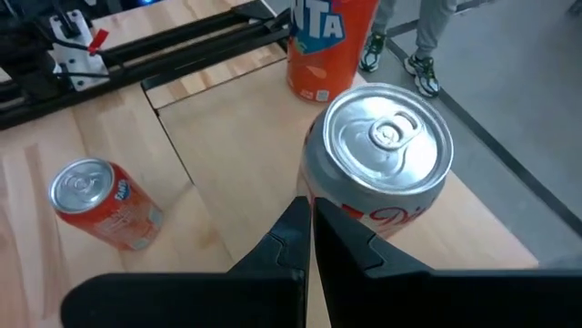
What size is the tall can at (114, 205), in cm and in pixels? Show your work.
Physical size ~ 12.0 cm
Opposite edges: (56, 175), (159, 228)
Size in the image = sqrt((159 - 56)**2 + (228 - 175)**2) = 116 px
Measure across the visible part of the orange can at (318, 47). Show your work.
Physical size ~ 5.9 cm
Opposite edges: (288, 45), (360, 52)
Size in the image = sqrt((360 - 288)**2 + (52 - 45)**2) = 72 px
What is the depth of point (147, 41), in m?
0.50
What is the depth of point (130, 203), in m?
0.28
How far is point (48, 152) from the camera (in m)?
0.41
